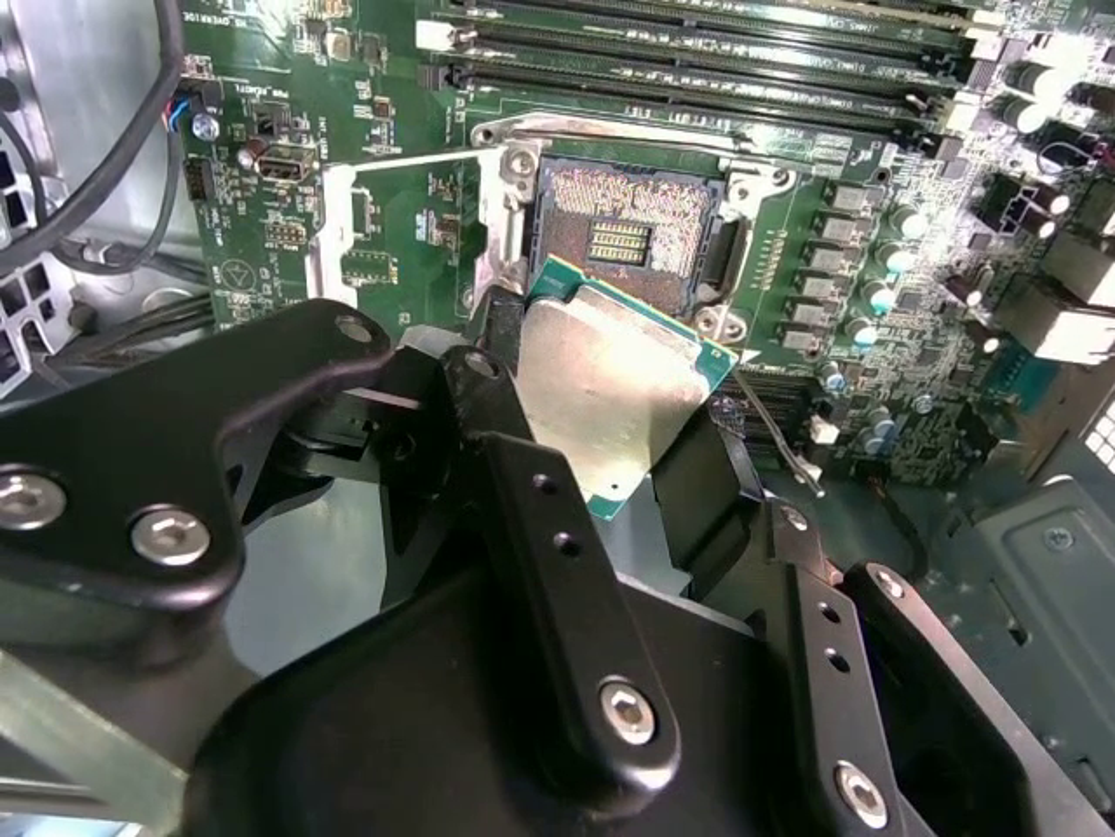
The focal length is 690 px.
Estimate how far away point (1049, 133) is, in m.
0.206
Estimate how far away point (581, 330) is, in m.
0.137
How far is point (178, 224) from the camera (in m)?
0.249
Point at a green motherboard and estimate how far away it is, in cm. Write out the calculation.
Pixel: (833, 183)
Edges: (204, 242), (1098, 242)
Apparent span = 1098 - 204 = 894 px
Physical span ~ 29.4 cm
Distance = focal length * physical span / apparent span = 690 * 29.4 / 894 = 22.7 cm
